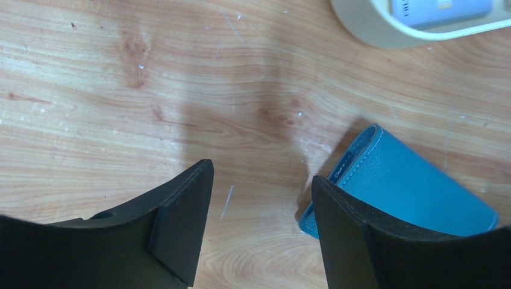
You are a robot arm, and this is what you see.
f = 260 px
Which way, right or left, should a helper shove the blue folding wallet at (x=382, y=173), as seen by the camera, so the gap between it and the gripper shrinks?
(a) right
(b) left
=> b
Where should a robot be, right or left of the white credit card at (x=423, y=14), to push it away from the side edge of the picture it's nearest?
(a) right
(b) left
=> a
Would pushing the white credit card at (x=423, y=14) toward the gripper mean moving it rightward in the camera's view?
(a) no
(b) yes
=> a
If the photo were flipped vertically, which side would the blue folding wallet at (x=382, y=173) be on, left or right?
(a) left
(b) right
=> b
